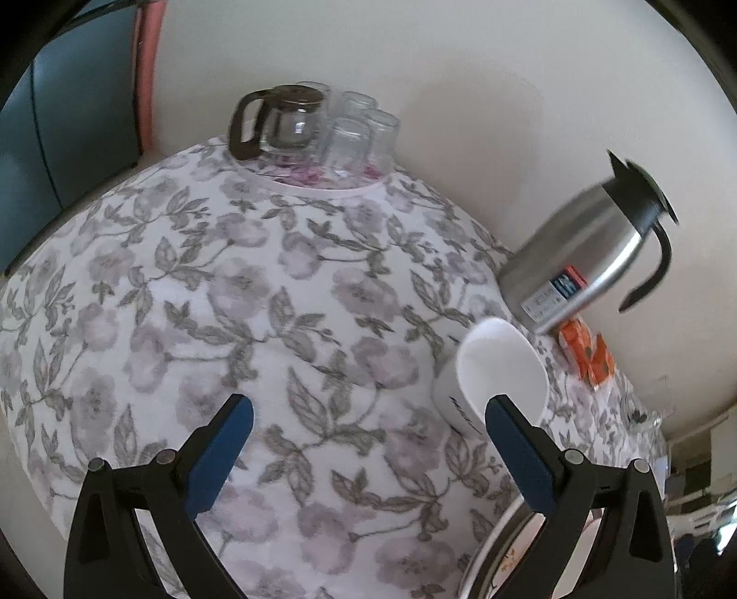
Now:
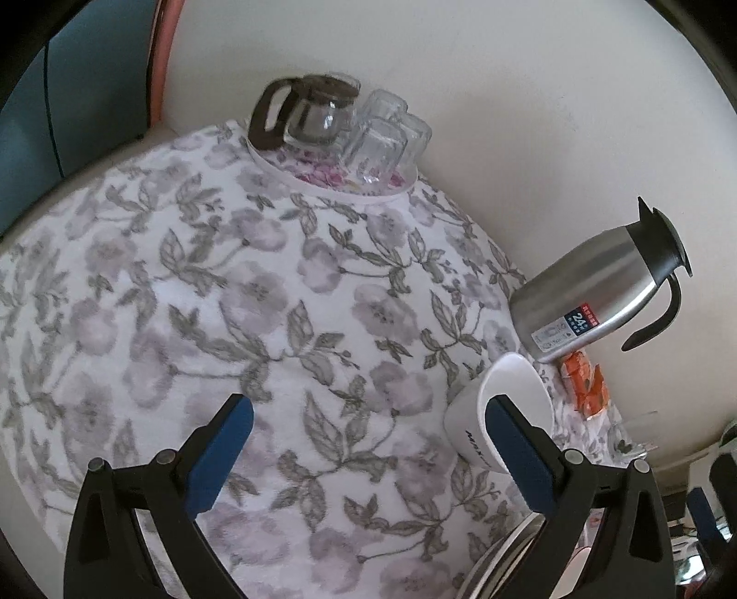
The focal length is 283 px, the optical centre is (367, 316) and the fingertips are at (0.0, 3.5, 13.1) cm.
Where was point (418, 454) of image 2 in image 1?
[406, 426]
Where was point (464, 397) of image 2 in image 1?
[448, 367]
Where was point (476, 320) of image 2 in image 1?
[461, 295]
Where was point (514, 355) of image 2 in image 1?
[496, 321]
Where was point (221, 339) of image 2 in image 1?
[210, 326]
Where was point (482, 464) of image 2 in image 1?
[476, 434]
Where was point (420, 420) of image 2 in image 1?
[406, 393]
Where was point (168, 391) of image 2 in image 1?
[164, 376]
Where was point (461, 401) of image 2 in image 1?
[446, 371]
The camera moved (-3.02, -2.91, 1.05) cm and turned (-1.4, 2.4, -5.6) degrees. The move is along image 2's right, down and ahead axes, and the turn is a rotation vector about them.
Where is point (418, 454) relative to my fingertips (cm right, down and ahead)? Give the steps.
In image 1: (406, 426)
Lens distortion: too large to triangulate
Estimated depth ~ 22.9 cm
Right of the camera ~ 4.6 cm
Down from the camera ~ 12.3 cm
Offset = (right, down, depth) - fingertips = (4.6, 12.3, 22.9) - (0.0, 3.5, 13.1) = (4.6, 8.8, 9.8) cm
Would the fingertips close on that exact spot? no
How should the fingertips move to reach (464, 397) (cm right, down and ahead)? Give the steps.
In image 1: (448, 367)
Lens distortion: too large to triangulate
Estimated depth ~ 23.2 cm
Right of the camera ~ 8.5 cm
Down from the camera ~ 7.1 cm
Offset = (right, down, depth) - fingertips = (8.5, 7.1, 23.2) - (0.0, 3.5, 13.1) = (8.5, 3.6, 10.1) cm
Would the fingertips close on that exact spot? no
